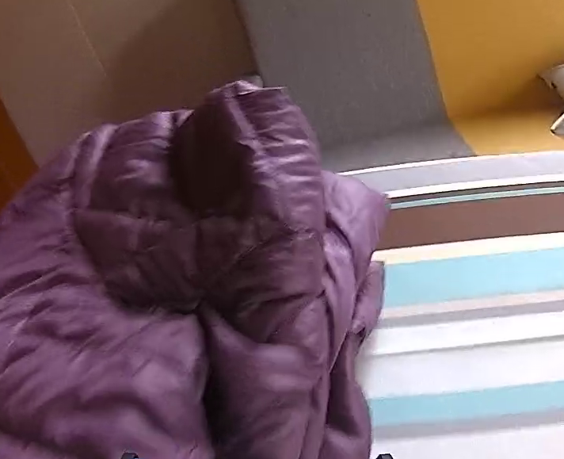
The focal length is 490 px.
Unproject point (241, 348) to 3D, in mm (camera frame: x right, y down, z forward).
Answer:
(-14, 42, 169)

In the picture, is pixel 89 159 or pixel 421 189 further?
pixel 421 189

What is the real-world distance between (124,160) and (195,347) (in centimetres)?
13.2

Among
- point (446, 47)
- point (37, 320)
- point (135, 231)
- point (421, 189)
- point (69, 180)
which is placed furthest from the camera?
point (446, 47)

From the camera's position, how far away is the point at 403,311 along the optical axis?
29.2 cm

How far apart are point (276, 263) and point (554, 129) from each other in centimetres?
66.3

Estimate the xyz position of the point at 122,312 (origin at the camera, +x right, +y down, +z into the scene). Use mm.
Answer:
(-66, 33, 192)

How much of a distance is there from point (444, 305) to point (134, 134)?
8.29 inches

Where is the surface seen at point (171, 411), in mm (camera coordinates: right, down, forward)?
(-36, 57, 146)

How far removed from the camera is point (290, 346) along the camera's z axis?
173mm

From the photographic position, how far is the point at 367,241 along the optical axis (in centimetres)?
23.9

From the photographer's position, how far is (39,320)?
0.630ft

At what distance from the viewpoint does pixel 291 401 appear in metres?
0.16

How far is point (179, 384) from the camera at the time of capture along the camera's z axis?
0.504 ft

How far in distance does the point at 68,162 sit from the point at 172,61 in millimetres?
1250

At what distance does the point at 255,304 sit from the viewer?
0.18 meters

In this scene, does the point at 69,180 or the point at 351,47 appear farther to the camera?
the point at 351,47

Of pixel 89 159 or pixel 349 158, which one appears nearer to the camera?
pixel 89 159

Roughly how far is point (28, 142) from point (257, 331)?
1.75 m

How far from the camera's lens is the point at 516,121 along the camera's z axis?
92.3 cm

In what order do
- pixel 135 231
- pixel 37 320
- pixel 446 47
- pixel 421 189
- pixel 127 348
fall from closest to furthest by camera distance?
pixel 127 348 < pixel 37 320 < pixel 135 231 < pixel 421 189 < pixel 446 47

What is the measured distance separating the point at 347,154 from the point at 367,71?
19.8 cm

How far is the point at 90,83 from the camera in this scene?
1483 mm
